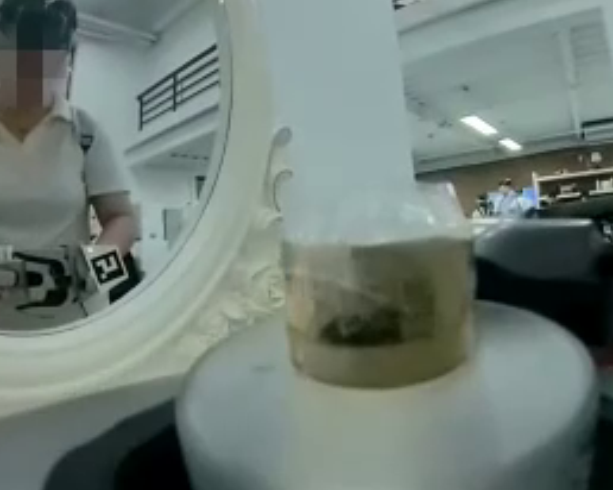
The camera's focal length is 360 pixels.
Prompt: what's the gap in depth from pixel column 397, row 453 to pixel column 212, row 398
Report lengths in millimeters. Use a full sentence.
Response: How much farther pixel column 212, row 398 is than pixel column 397, row 453 from the camera: 22 millimeters.

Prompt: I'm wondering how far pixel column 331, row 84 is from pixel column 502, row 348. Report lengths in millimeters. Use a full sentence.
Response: Measured point to point, pixel column 502, row 348 and pixel column 331, row 84 are 633 millimeters apart.

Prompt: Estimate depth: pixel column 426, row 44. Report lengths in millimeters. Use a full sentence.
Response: From the viewpoint of this photo, pixel column 426, row 44 is 2508 millimeters away.

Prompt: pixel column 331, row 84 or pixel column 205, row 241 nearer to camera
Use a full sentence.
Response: Between pixel column 331, row 84 and pixel column 205, row 241, the one that comes first in depth is pixel column 205, row 241.

